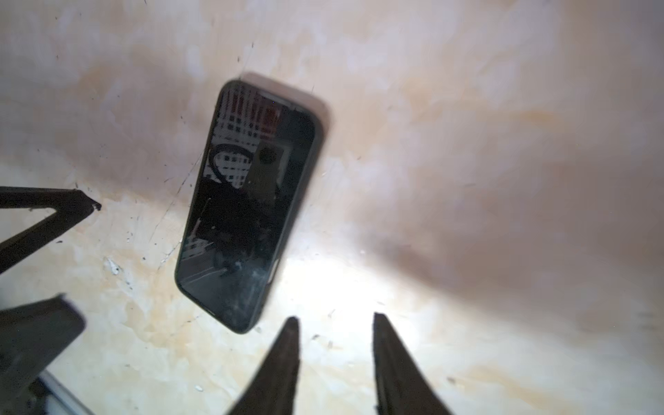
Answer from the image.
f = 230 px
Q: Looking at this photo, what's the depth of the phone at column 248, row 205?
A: Approx. 0.153 metres
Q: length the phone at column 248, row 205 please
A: Approx. 0.160 metres
